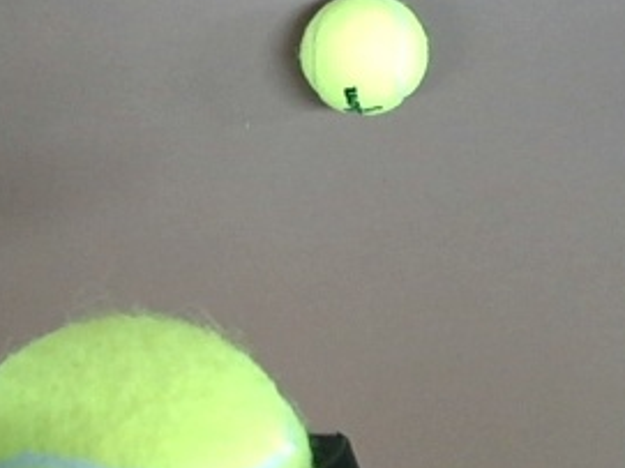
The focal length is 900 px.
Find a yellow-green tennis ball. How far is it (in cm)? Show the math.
Pixel: (367, 49)
Endpoints: (320, 9), (407, 95)
Size in the image = √((407 − 320)² + (95 − 9)²) = 122 px
Actual size ≈ 6.5 cm
Distance = focal length × actual size / size in the image = 900 × 6.5 / 122 = 48.0 cm
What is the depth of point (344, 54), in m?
0.468
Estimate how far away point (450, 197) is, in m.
0.552
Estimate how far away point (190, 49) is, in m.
0.513
